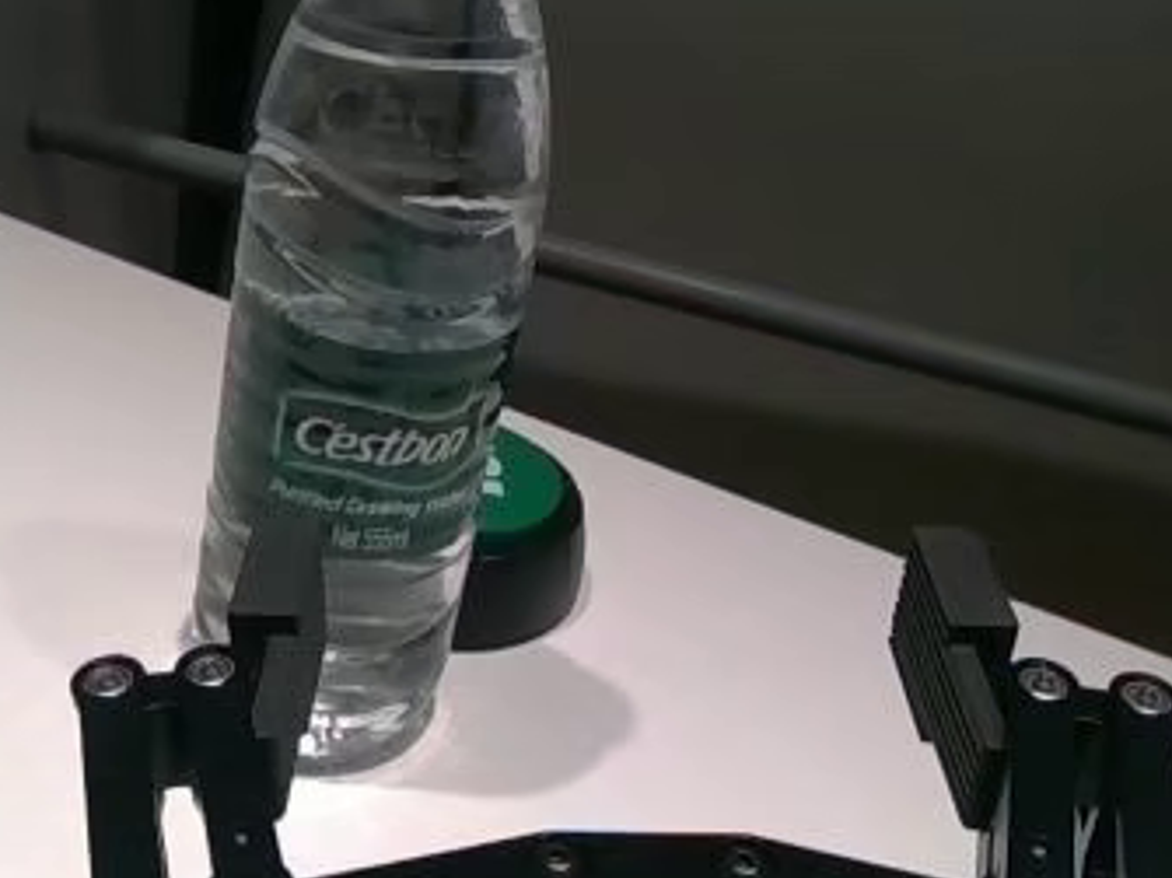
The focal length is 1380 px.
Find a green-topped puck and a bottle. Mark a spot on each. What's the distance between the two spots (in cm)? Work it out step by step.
Green-topped puck: pixel (526, 571), depth ≈ 39.3 cm
Bottle: pixel (393, 194), depth ≈ 26.7 cm
Gap in the image plane ≈ 9.3 cm
Depth gap = 39.3 - 26.7 = 12.6 cm
Distance = √(gap in the image plane² + depth gap²) = √(9.3² + 12.6²) = 15.7 cm
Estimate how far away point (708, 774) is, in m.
0.364
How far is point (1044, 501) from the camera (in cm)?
94.7
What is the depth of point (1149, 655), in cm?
46.2
